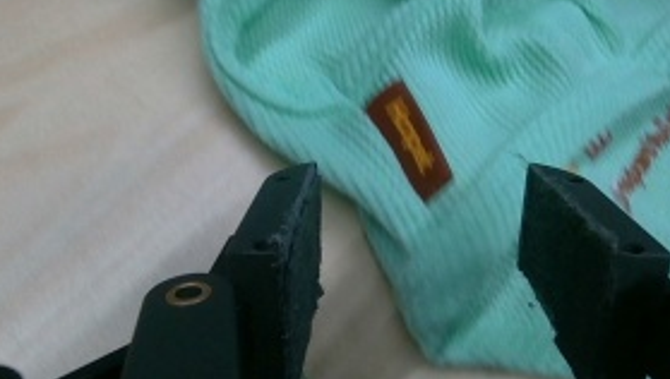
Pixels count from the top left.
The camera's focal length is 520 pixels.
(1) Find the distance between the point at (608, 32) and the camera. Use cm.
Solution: approximately 16.1 cm
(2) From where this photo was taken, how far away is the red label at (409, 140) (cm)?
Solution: approximately 13.4 cm
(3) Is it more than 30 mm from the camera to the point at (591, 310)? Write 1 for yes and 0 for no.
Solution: 1
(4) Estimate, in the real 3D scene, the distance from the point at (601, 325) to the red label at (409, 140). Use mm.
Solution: approximately 73 mm
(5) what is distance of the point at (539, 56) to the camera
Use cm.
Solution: approximately 15.1 cm
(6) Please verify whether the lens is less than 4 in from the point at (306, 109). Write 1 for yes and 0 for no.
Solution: 0
